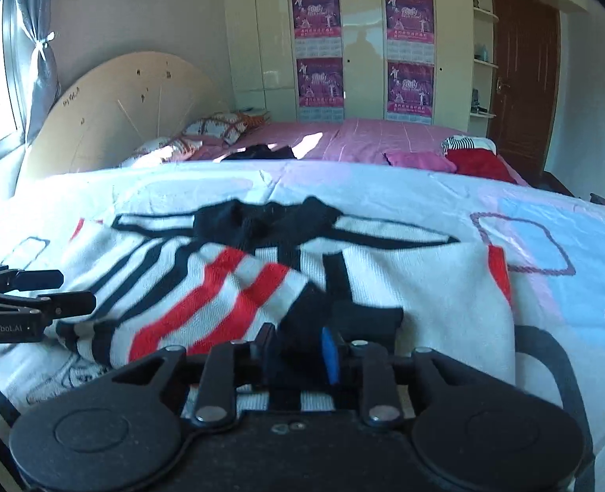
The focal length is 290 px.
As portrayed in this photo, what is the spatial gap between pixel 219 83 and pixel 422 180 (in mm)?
2350

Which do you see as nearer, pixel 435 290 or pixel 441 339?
pixel 441 339

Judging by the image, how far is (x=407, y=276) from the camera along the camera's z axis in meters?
0.202

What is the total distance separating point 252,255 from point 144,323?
0.334 ft

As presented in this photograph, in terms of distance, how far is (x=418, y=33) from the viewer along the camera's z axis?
68.98 inches

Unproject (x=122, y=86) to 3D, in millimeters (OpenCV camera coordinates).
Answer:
(-938, -859, 1166)

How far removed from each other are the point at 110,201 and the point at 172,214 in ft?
0.581

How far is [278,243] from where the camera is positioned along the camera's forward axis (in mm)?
251

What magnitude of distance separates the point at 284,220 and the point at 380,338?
165 mm

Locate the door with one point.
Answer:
(523, 80)

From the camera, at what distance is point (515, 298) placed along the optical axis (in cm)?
19.5

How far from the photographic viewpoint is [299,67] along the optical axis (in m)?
2.171

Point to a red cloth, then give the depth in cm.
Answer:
(481, 163), 101.9 cm

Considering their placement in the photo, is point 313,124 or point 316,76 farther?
point 316,76

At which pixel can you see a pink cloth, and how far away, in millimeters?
(419,161), 1029 millimeters

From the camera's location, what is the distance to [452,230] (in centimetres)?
27.9

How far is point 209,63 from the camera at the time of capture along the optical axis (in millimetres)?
1950

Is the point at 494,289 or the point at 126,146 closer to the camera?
the point at 494,289

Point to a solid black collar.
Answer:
(263, 220)

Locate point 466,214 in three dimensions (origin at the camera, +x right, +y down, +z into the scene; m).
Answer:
(0.189, -0.038, 0.301)

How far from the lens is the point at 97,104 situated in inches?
41.16

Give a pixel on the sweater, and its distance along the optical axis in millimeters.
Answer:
[291, 277], 210 millimeters
